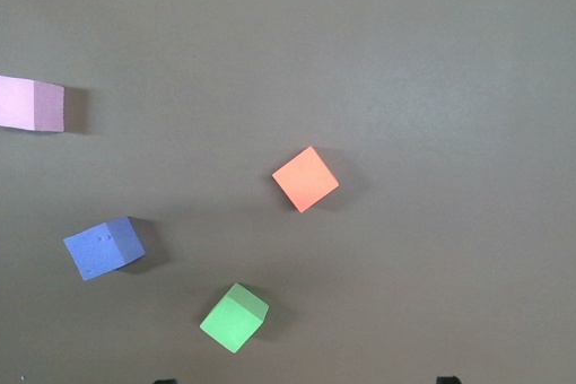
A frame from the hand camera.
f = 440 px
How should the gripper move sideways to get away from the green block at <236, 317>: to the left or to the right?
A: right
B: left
A
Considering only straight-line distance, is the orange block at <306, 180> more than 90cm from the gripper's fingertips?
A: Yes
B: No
B
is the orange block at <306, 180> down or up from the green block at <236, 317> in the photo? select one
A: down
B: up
B
